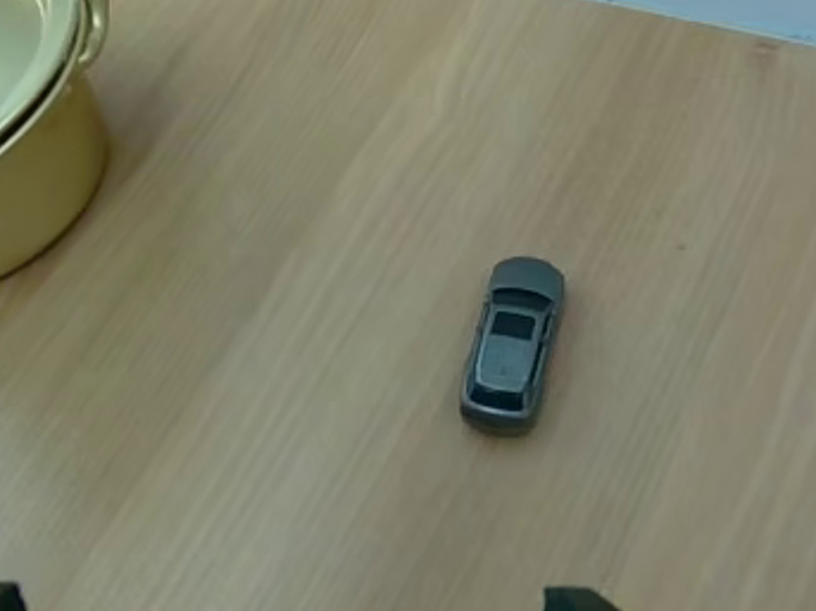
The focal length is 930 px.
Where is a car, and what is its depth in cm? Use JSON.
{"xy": [498, 398], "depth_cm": 30.2}
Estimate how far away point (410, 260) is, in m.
0.360
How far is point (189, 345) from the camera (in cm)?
35.5
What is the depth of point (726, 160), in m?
0.362
